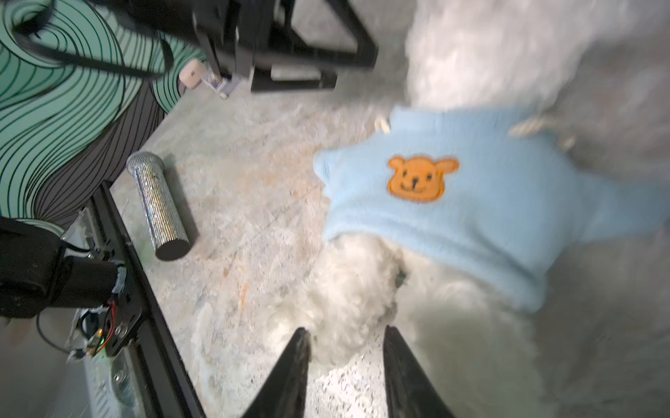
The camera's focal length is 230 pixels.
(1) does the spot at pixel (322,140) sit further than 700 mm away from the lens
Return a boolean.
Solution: false
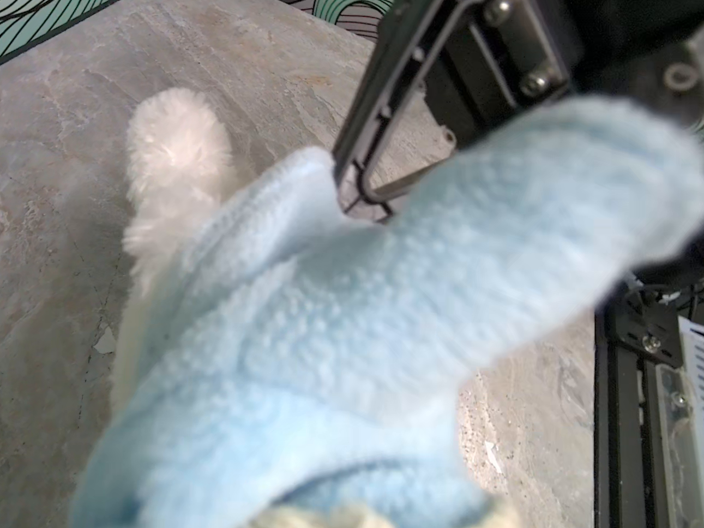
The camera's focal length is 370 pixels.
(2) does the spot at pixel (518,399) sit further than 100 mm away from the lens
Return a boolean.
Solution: true
